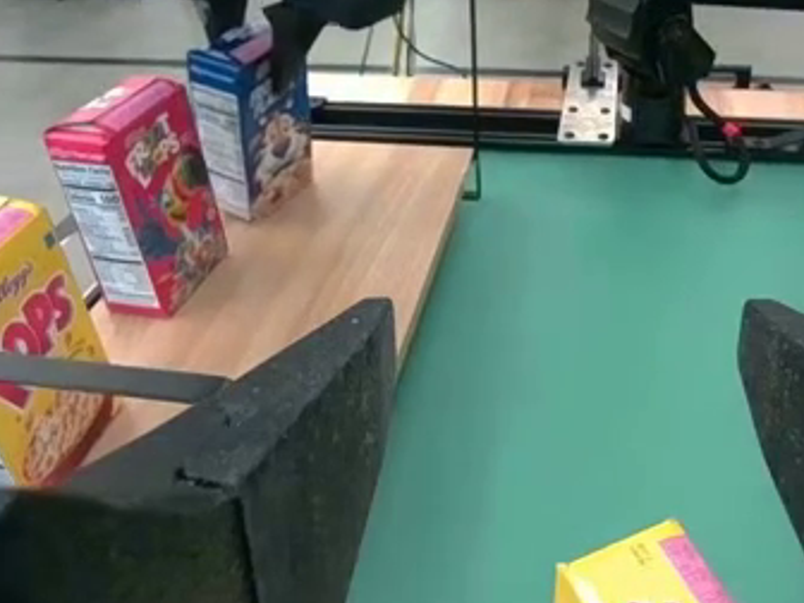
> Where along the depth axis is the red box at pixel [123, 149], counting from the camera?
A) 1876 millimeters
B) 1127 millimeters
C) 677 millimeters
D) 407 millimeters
D)
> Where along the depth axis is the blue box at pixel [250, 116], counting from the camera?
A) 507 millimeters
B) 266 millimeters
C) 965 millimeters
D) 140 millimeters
A)
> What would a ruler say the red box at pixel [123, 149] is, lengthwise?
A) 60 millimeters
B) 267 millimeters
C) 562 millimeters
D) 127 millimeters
D)
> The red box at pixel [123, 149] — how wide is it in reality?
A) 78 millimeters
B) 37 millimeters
A)
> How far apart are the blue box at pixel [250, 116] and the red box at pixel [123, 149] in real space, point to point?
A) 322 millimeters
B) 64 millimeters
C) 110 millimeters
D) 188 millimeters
C)
